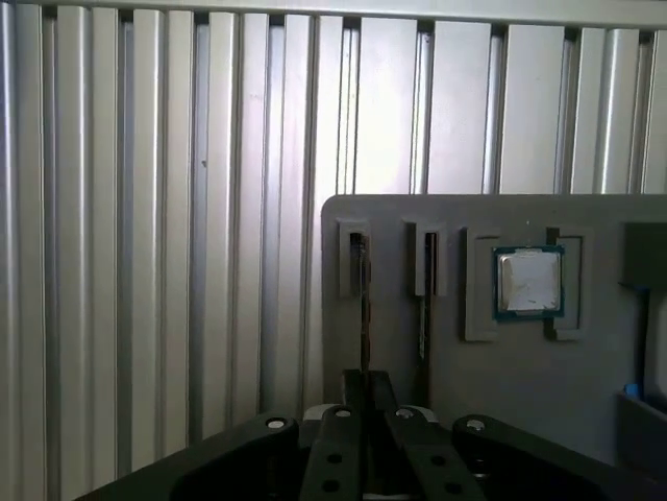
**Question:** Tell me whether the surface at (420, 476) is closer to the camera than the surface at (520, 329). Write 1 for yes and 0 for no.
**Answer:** 1

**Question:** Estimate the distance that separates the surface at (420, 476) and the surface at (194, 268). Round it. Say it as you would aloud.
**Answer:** Seventeen centimetres.

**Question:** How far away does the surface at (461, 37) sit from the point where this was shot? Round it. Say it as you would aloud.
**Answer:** Twenty-one centimetres.

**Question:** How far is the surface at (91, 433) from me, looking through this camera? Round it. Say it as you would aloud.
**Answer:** Twenty-three centimetres.

